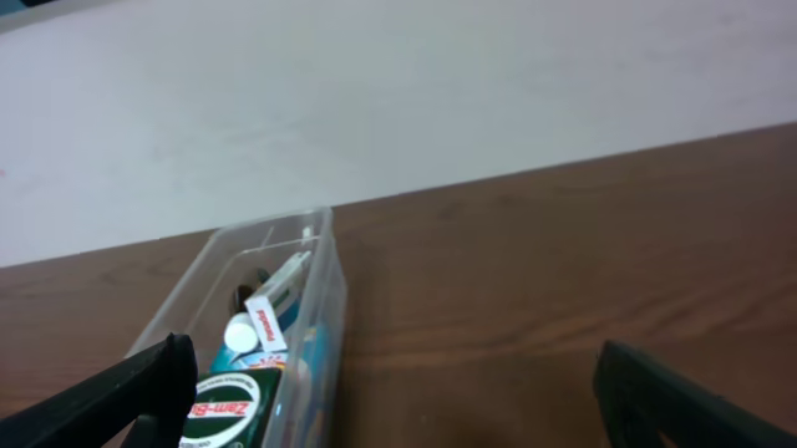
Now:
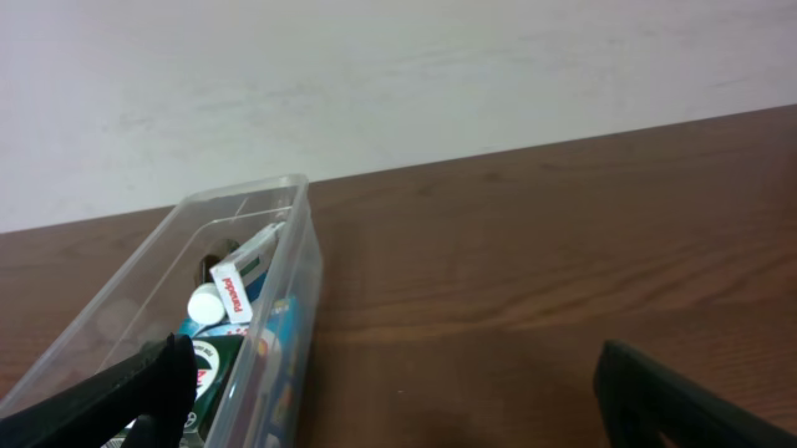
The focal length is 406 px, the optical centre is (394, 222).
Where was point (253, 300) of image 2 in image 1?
[285, 330]
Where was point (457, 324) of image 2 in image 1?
[477, 349]
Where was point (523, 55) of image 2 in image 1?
[534, 82]
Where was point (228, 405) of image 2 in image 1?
[272, 435]
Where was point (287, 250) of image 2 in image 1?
[316, 283]
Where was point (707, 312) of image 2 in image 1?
[721, 337]
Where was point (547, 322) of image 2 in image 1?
[563, 348]
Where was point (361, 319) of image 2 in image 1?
[385, 344]
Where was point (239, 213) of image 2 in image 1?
[267, 243]
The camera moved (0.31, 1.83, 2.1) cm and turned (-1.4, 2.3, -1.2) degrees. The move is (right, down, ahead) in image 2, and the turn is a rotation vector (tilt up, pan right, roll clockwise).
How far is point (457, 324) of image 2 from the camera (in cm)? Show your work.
In image 1: (477, 349)
Lens distortion: small
Without the rotation = (477, 349) rotated by (1.4, -2.3, 1.2) degrees = (457, 339)
Shift in y = 339 - 324 = 15 px
Pixels from centre = 339 - 222 = 117 px
Depth = (focal length * move down - pixels from centre * move ahead) / shift = (406 * 1.83 - 117 * 2.1) / 15 = (742.98 - 245.7) / 15 = 497.28 / 15 = 33.2 cm
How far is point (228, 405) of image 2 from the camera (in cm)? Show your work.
In image 1: (272, 435)
Lens distortion: small
Without the rotation = (272, 435) rotated by (1.4, -2.3, 1.2) degrees = (251, 422)
Shift in x = 251 - 228 = 23 px
Pixels from centre = 251 - 394 = -143 px
Depth = (focal length * move right - pixels from centre * move ahead) / shift = (406 * 0.31 - (-143) * 2.1) / 23 = (125.86 - (-300.3)) / 23 = 426.16 / 23 = 18.5 cm
